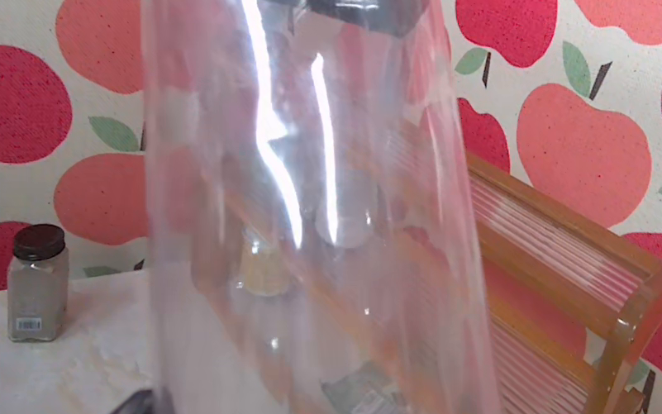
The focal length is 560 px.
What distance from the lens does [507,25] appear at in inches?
26.23

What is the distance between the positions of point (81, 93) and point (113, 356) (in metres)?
0.277

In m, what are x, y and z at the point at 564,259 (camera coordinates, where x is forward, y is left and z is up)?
(0.359, -0.157, -0.032)

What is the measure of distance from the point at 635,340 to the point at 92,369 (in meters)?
0.530

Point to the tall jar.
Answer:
[308,186]

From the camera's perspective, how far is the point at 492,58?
69.5cm

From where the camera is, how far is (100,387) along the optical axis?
626 mm

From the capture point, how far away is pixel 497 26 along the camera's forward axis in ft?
2.235

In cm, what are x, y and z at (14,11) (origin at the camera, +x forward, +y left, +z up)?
(62.6, 32.5, 19.6)

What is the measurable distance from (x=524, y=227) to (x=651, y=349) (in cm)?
27.4

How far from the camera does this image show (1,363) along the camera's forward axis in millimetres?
640

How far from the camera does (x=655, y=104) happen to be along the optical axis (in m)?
0.505

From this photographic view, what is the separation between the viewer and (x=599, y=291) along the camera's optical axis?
1.081ft

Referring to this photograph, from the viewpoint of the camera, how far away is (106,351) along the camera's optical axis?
2.174 feet
